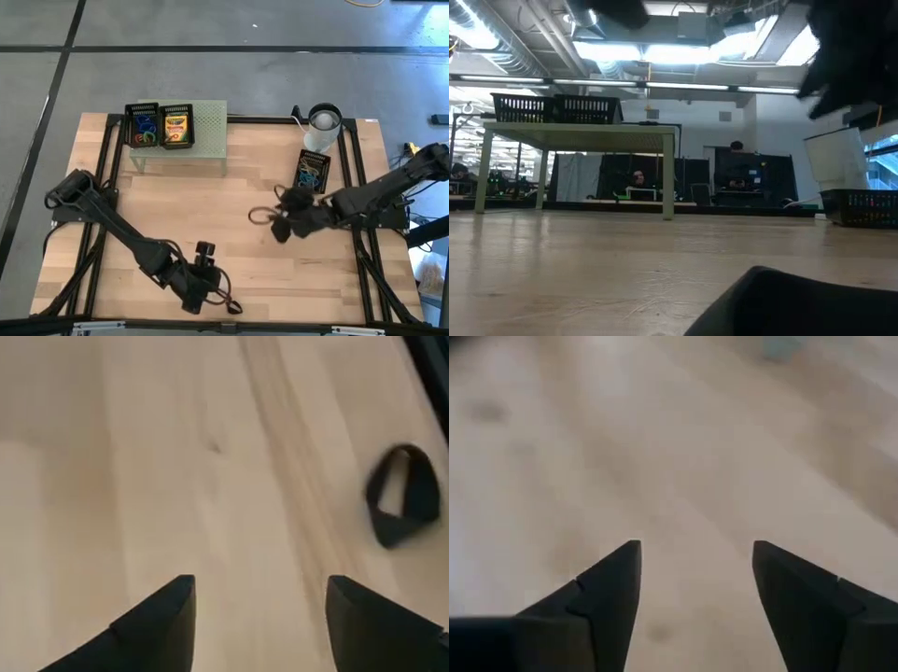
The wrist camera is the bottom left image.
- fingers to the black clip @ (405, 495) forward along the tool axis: 120 mm
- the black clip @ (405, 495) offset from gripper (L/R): right by 87 mm
